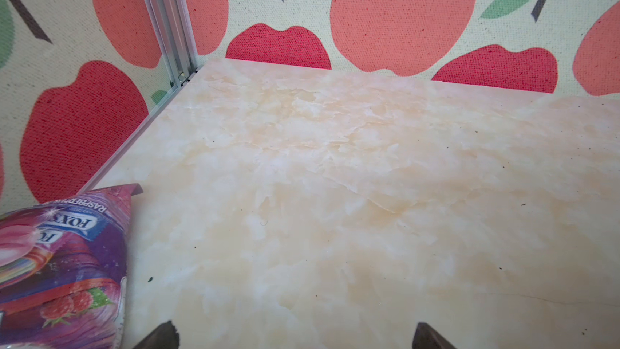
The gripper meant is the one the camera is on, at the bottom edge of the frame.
- I need to line up with the candy bag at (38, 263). How far sideways? Use a full sentence.
- Taken left-right from the claw, the candy bag is located 14.5cm left.
- Give the depth of the candy bag relative to the camera. Tell me briefly.
- The candy bag is at a depth of 13.8cm.
